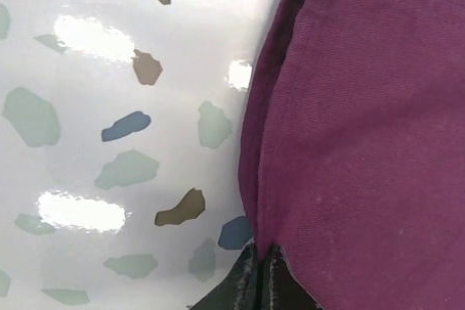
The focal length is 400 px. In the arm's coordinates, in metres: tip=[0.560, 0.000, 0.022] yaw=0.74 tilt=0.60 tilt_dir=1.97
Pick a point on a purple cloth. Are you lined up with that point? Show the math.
Purple cloth: pixel (423, 169)
Going straight down, the gripper lands at: (264, 244)
Gap right in the picture ~ 0.063 m
Gap up in the picture ~ 0.026 m
Picture right, in the arm's axes = (cos(yaw), sin(yaw)) = (cos(0.74), sin(0.74)) = (0.738, 0.674)
Picture up, in the arm's axes = (-sin(yaw), cos(yaw)) = (-0.674, 0.738)
Move = gap right * picture right + gap up * picture up = 0.063 * (0.738, 0.674) + 0.026 * (-0.674, 0.738) = (0.029, 0.062) m
Target = tip + move = (0.560, 0.000) + (0.029, 0.062) = (0.589, 0.062) m
Length of the move = sqrt(0.029**2 + 0.062**2) = 0.068 m
Lined up (within 0.02 m)? 0.068 >= 0.02, so no
